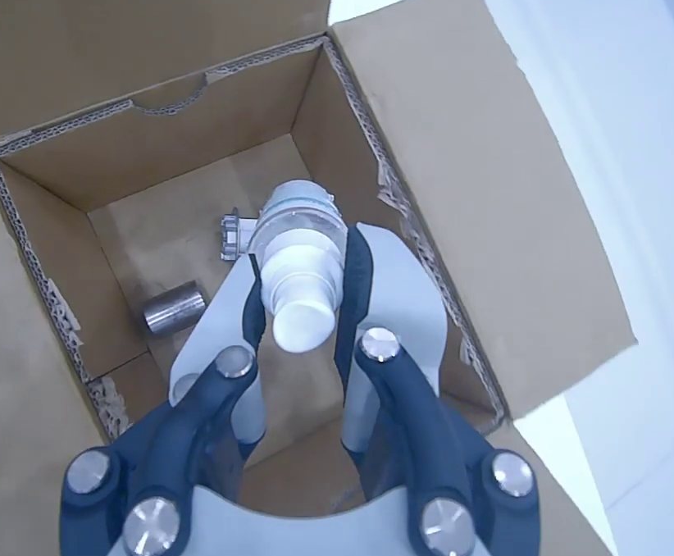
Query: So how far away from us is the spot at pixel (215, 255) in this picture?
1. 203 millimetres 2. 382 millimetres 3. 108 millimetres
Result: 2. 382 millimetres
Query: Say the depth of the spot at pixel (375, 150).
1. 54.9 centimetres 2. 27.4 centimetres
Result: 2. 27.4 centimetres
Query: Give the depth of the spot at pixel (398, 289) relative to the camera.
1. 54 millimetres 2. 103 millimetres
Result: 2. 103 millimetres
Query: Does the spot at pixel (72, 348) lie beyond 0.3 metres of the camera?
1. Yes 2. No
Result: 2. No
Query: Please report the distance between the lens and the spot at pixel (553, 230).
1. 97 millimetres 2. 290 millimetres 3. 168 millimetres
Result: 2. 290 millimetres
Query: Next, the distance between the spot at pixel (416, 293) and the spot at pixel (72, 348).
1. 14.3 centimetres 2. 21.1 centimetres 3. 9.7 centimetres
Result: 2. 21.1 centimetres
